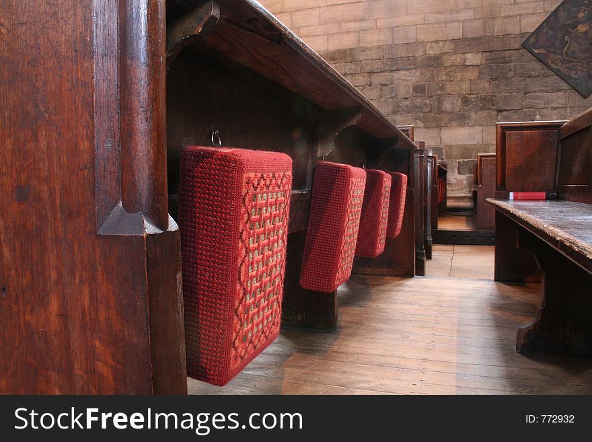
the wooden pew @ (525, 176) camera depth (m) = 4.30
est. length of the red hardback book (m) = 0.19
